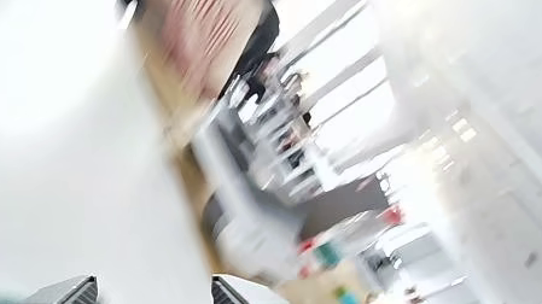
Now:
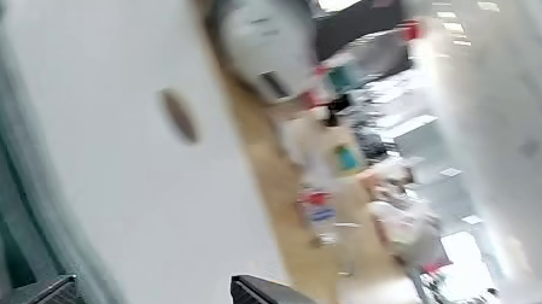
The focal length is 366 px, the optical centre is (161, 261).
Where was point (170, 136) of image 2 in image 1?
out of view
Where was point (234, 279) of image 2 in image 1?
on the gripper
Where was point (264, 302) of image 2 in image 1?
on the gripper
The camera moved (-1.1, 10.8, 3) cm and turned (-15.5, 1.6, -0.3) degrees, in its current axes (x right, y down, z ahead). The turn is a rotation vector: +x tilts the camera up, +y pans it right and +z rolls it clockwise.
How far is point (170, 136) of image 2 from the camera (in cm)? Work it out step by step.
In image 1: out of view, so can't triangulate
Depth by eye ≈ 27.2 cm
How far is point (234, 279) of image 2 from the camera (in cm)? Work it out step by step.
In image 1: it moves with the camera, so can't triangulate
Depth by eye ≈ 9.6 cm
